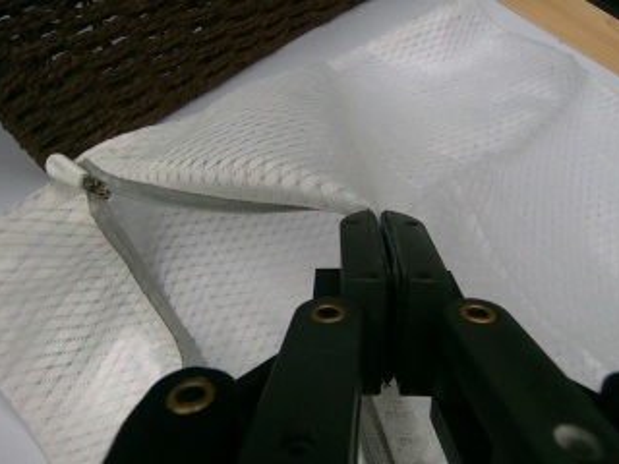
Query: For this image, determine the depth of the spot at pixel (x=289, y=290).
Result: 22.1cm
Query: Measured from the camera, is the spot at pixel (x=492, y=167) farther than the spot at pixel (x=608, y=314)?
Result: yes
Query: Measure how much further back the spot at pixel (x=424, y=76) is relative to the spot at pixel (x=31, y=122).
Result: 6.9cm
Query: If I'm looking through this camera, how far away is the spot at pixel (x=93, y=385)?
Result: 20.0cm
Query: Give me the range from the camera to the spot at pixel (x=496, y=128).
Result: 26.5cm
